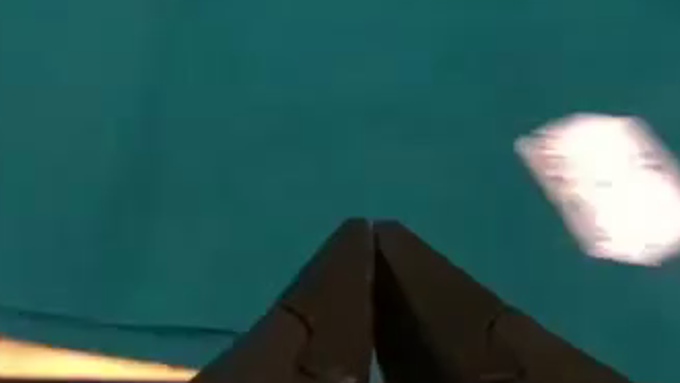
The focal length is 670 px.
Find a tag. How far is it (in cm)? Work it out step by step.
Pixel: (625, 196)
Endpoints: (570, 116), (669, 258)
Size in pixels = sqrt((669 - 570)^2 + (258 - 116)^2) = 173 px
Real size ≈ 5.9 cm
Distance from the camera = focal length * real size / size in pixels = 670 * 5.9 / 173 = 22.8 cm
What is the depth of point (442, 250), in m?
0.224
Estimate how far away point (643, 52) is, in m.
0.264
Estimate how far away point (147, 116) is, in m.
0.244
